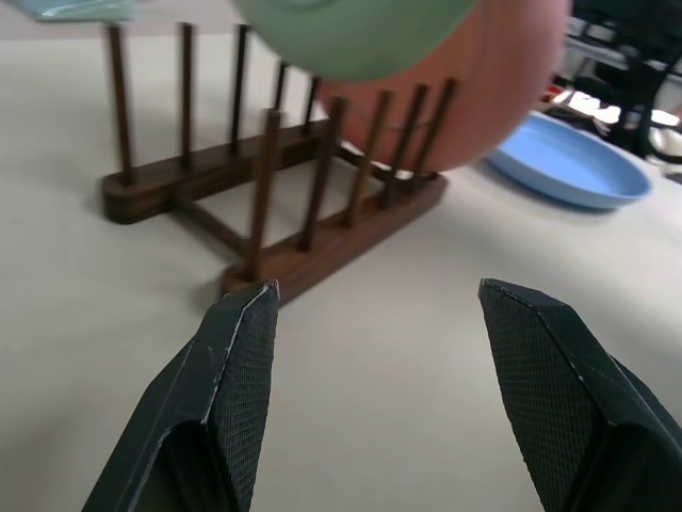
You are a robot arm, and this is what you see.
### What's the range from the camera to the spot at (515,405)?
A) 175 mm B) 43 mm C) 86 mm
C

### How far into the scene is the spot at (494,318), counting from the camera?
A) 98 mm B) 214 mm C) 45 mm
A

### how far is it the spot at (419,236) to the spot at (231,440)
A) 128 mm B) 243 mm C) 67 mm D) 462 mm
B

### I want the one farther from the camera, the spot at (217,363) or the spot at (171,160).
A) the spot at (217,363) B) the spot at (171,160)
B

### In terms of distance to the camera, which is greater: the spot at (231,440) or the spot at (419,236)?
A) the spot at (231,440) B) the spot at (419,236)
B

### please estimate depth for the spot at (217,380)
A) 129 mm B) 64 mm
B

